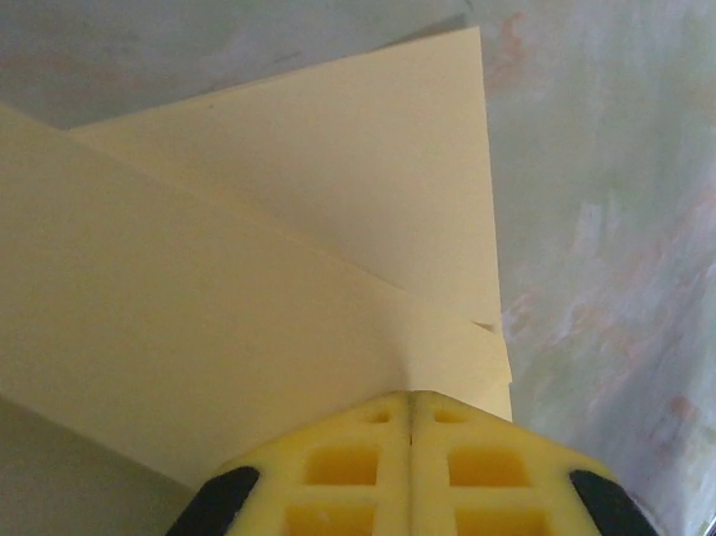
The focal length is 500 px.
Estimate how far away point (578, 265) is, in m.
0.13
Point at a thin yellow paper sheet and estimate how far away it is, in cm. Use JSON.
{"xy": [172, 330], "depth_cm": 6.0}
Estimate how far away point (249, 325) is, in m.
0.07
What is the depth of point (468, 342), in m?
0.10
